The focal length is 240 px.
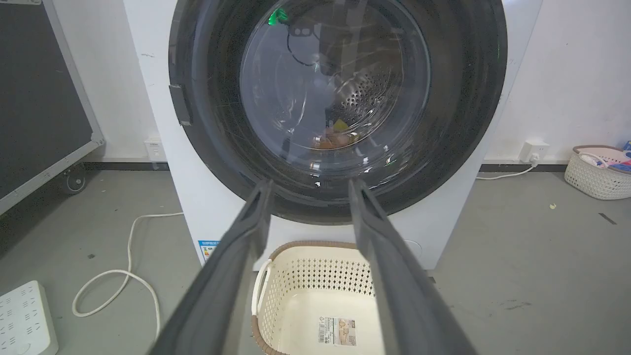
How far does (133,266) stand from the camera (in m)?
0.666

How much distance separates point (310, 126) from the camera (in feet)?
1.510

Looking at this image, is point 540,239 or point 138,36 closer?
point 138,36

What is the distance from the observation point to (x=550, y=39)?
2.711 feet

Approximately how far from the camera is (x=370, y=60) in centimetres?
39.8

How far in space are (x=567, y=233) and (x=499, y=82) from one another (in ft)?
2.677

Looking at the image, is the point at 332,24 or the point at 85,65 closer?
the point at 332,24

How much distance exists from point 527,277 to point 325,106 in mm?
738

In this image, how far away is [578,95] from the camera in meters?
0.936

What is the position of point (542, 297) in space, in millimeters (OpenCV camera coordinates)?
(594, 325, 594)

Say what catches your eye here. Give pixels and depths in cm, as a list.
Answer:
- door (335, 74): 41.1 cm

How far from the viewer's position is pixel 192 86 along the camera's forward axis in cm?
36.0

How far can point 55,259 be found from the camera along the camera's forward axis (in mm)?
682

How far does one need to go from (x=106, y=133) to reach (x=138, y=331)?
0.885 meters

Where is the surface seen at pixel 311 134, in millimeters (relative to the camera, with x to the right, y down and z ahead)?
(-5, -73, 468)

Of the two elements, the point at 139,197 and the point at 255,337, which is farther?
the point at 139,197

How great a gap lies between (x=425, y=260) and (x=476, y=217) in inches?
15.55

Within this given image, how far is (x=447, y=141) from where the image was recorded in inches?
15.81
